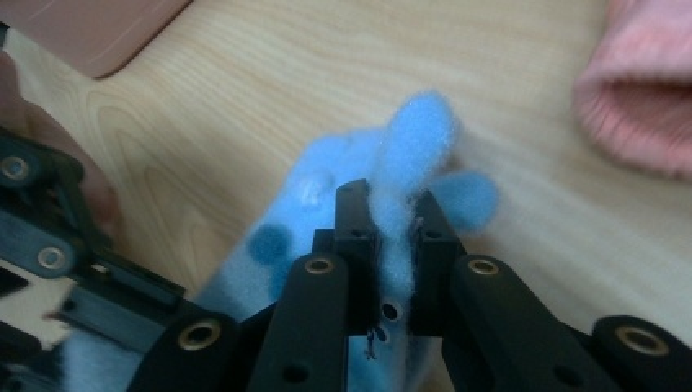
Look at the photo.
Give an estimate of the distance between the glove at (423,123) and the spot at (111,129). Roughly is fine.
0.22 meters
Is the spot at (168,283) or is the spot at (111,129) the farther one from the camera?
The spot at (111,129)
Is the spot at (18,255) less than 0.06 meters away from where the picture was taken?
No
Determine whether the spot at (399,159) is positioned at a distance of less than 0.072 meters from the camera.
No
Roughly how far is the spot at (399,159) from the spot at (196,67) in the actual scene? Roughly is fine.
0.19 meters
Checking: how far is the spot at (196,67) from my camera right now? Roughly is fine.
0.23 meters
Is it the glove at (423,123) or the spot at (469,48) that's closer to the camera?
The glove at (423,123)
